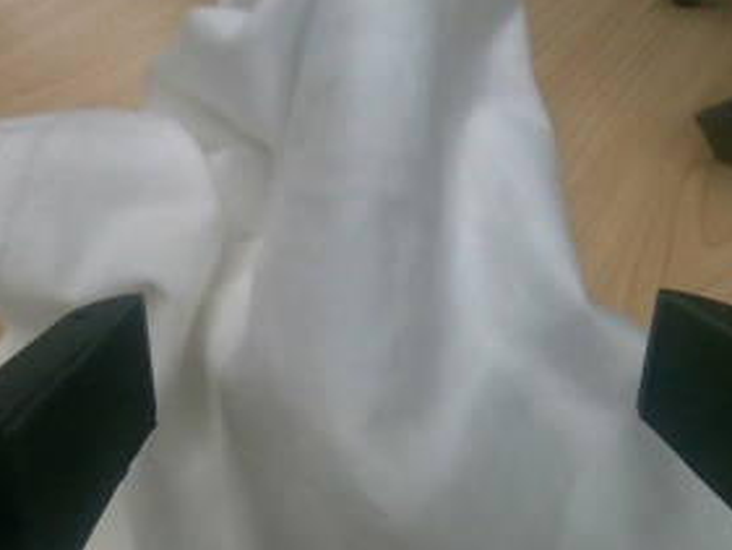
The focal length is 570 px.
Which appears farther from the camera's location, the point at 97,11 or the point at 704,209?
the point at 97,11

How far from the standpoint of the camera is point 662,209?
7.47 inches

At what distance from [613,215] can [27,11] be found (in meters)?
0.25

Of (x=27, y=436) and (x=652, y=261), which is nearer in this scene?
(x=27, y=436)

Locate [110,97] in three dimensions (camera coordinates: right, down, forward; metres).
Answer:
(-0.097, -0.067, 0.209)

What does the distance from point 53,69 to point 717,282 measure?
248mm

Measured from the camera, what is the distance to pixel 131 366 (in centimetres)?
8.6

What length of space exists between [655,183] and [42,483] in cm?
19.8

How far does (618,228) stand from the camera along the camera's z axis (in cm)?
18.5

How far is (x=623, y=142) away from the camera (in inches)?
8.14

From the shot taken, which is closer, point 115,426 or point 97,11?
point 115,426

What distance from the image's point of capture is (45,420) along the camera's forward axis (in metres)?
0.06

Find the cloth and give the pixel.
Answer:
[397, 295]

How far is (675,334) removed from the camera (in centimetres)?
9.0

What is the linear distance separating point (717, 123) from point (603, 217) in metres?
0.05

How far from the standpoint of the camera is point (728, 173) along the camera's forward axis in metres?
0.20

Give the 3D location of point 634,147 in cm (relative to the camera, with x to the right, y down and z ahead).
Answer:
(9.5, -4.5, 20.5)

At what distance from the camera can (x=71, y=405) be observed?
0.222 ft
